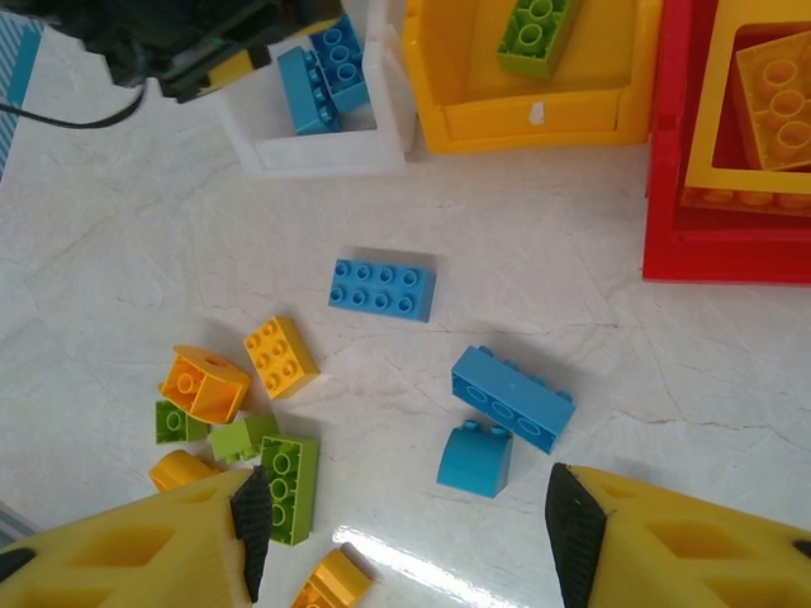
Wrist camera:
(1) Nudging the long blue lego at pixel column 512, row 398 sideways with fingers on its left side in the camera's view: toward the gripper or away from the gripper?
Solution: away from the gripper
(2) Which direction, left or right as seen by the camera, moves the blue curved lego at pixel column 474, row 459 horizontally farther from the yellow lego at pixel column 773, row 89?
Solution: left
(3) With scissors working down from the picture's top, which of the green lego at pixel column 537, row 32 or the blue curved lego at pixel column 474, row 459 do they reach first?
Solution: the green lego
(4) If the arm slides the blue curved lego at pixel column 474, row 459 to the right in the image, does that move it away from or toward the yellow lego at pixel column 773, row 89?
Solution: toward
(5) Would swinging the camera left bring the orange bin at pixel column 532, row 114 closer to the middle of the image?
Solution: no
